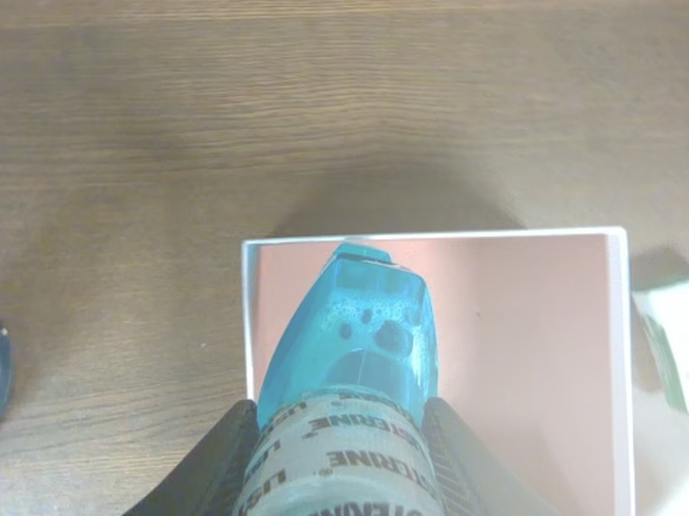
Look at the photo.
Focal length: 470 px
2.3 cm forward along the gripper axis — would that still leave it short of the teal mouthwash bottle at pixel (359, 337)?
no
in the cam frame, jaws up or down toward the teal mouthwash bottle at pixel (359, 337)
up
